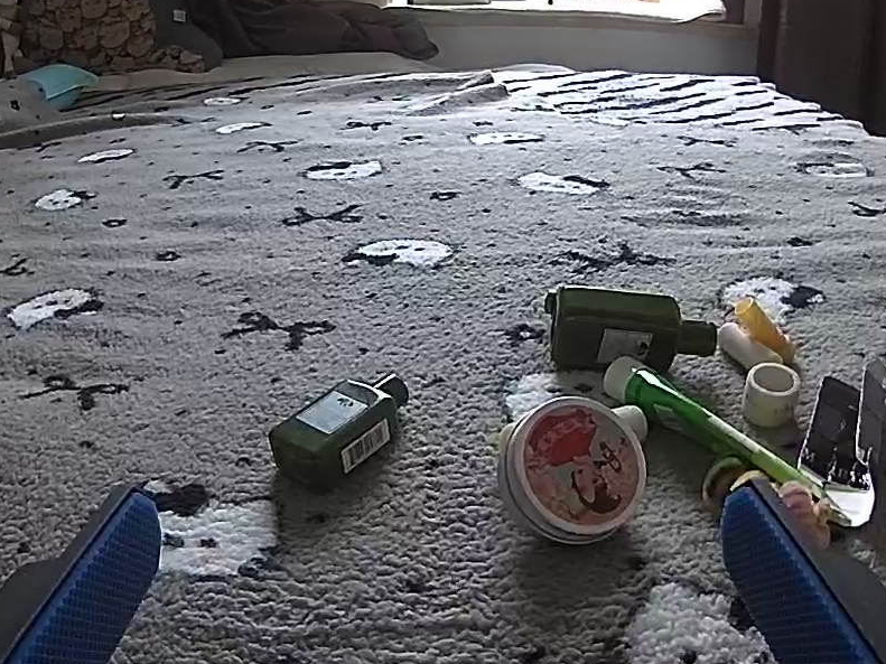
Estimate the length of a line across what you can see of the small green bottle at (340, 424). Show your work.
Physical span ≈ 4.1 cm
Edges: (321, 396), (365, 460)
Span in pixels = √((365 - 321)² + (460 - 396)²) = 78 px
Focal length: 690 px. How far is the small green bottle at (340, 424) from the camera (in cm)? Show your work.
Distance = focal length · physical span / span in pixels = 690 · 4.1 / 78 = 36.3 cm
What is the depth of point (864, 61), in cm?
161.2
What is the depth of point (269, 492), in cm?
33.7
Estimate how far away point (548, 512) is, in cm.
28.6
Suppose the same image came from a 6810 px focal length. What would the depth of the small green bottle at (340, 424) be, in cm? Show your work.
Distance = focal length · physical span / span in pixels = 6810 · 4.1 / 78 = 358.0 cm
